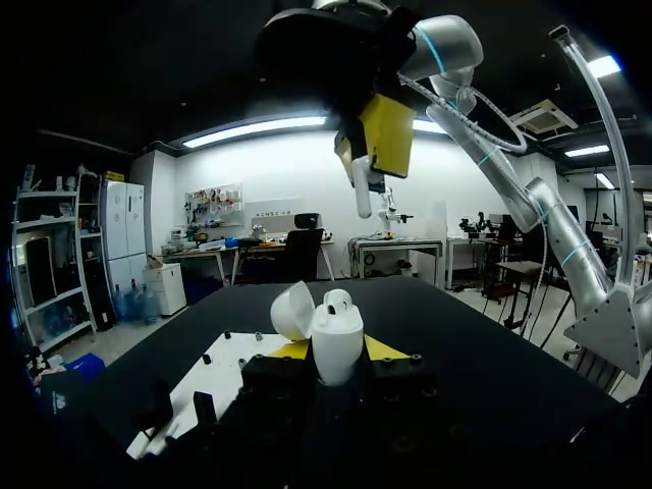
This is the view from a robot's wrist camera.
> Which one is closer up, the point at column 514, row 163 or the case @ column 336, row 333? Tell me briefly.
I'd say the case @ column 336, row 333.
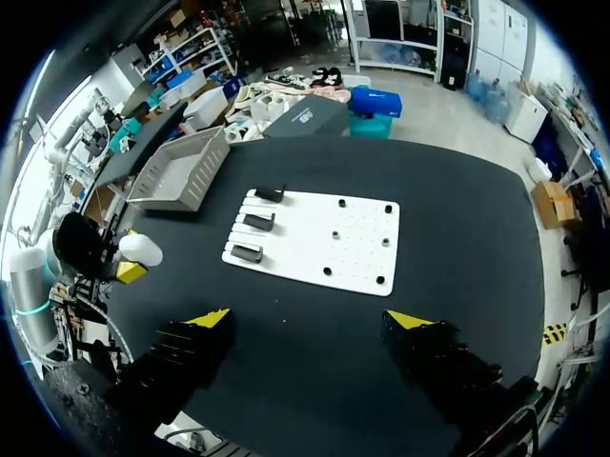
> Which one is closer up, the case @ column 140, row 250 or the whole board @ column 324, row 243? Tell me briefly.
I'd say the case.
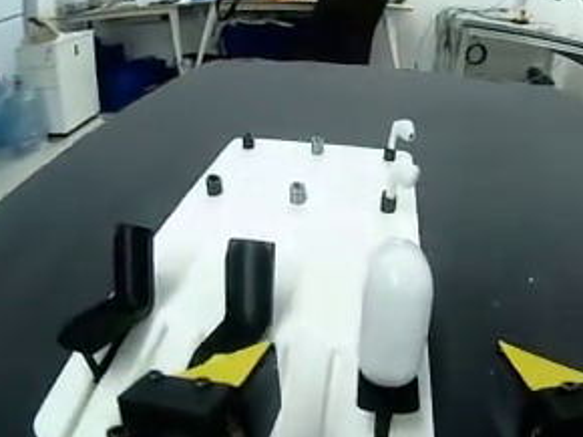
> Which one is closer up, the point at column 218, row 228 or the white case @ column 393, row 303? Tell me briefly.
I'd say the white case @ column 393, row 303.
